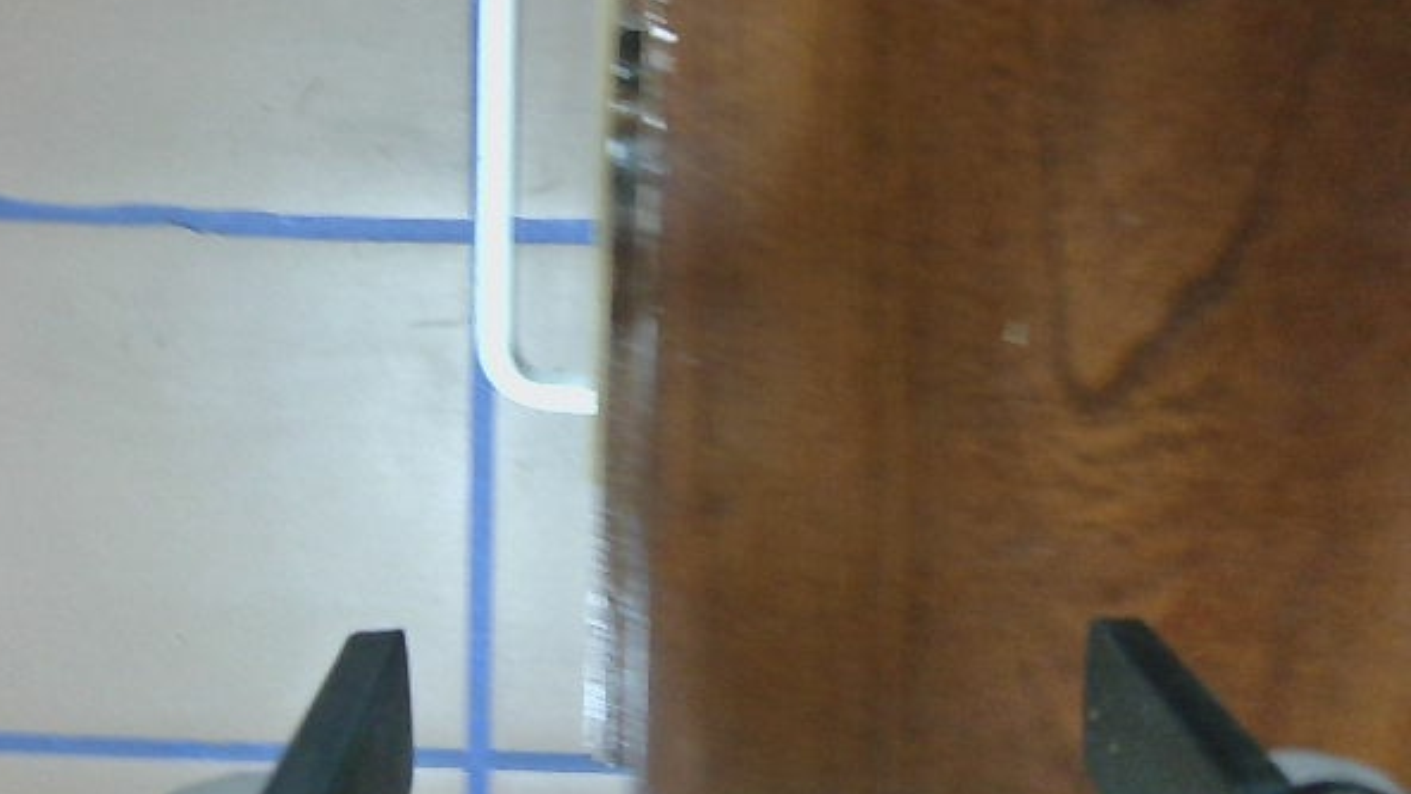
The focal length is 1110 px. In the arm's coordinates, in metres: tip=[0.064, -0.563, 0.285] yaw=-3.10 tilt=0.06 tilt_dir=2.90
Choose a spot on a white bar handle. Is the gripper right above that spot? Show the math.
White bar handle: pixel (492, 230)
Spot straight below the gripper: (688, 450)
Gap right in the image: about -0.063 m
Gap up in the image: about 0.031 m
Image right, in the arm's axes = (cos(yaw), sin(yaw)) = (cos(-3.10), sin(-3.10)) = (-0.999, -0.042)
Image up, in the arm's axes = (-sin(yaw), cos(yaw)) = (0.042, -0.999)
Move = gap right * image right + gap up * image up = -0.063 * (-0.999, -0.042) + 0.031 * (0.042, -0.999) = (0.064, -0.028) m
Target = tip + move = (0.064, -0.563) + (0.064, -0.028) = (0.128, -0.591) m
Length of the move = sqrt(0.064^2 + (-0.028)^2) = 0.070 m
Lined up (within 0.02 m)? 0.070 >= 0.02, so no
